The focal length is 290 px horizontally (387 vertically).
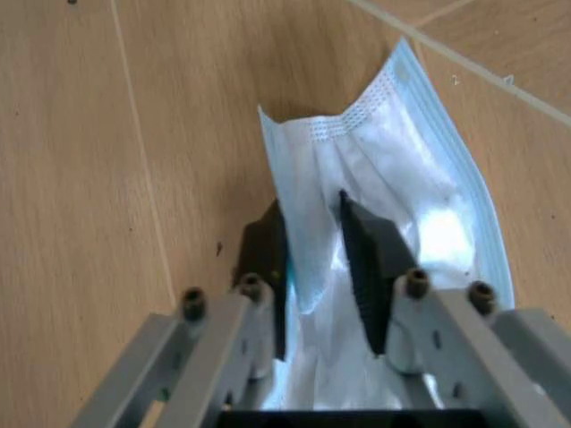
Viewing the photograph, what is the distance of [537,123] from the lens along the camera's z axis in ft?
0.42

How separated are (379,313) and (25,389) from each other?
18.0 cm

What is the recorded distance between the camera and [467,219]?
125mm

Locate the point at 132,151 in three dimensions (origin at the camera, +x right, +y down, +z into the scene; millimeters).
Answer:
(-78, -24, 147)

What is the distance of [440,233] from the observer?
0.406ft

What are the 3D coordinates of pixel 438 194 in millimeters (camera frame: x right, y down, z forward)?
(67, -6, 126)

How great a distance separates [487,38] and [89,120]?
0.20 m

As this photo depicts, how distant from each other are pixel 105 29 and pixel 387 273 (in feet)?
0.54

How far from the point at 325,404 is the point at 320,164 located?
0.08 meters

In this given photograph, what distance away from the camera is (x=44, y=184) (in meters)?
0.15

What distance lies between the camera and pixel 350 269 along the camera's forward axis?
4.68 inches

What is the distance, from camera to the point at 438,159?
128 mm

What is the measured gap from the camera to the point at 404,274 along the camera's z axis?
8.8 centimetres

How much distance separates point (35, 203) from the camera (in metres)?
0.15

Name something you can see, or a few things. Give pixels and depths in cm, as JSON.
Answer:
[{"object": "blue-white face mask", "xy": [392, 178], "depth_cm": 12.9}]
